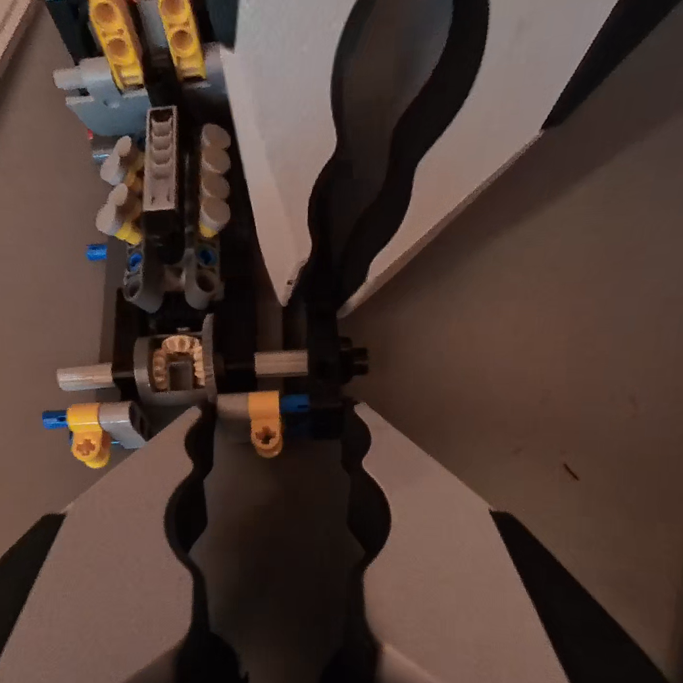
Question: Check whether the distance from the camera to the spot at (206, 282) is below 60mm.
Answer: No.

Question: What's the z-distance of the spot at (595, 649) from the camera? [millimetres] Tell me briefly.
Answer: The spot at (595, 649) is at a depth of 67mm.

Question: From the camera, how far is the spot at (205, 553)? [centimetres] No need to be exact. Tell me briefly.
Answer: In this image, the depth of the spot at (205, 553) is roughly 14cm.

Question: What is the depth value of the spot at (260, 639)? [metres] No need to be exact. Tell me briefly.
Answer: From the viewpoint of this photo, the spot at (260, 639) is 0.13m away.

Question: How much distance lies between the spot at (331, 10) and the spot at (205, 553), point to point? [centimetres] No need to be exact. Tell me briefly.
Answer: The real-world distance between the spot at (331, 10) and the spot at (205, 553) is approximately 12cm.

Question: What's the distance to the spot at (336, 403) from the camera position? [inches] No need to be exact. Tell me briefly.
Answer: The spot at (336, 403) has a depth from the camera of 5in.

